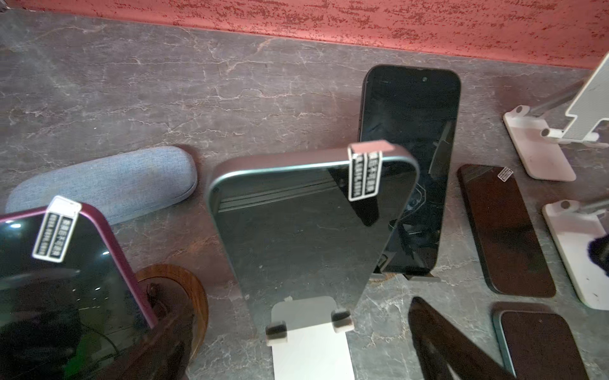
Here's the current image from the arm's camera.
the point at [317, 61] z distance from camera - 361 mm
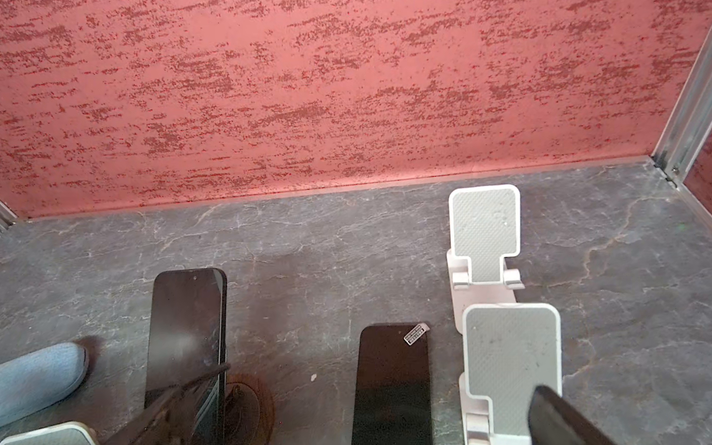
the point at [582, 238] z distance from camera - 426 mm
